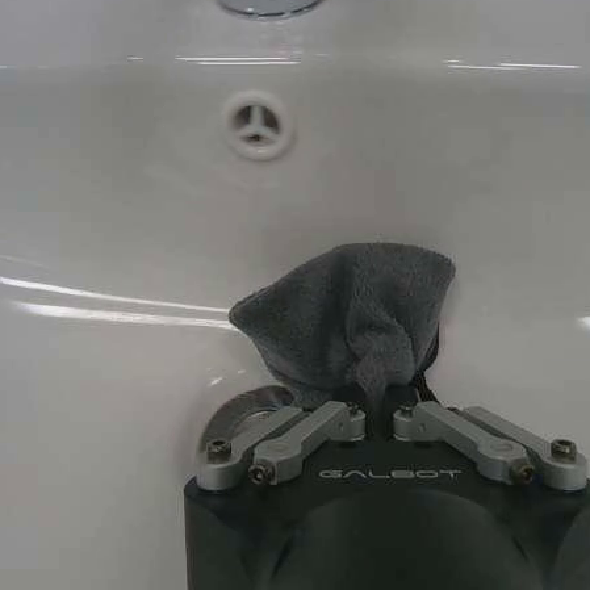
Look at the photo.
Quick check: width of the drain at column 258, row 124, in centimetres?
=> 2.8 centimetres
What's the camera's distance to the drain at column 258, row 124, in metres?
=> 0.210 metres
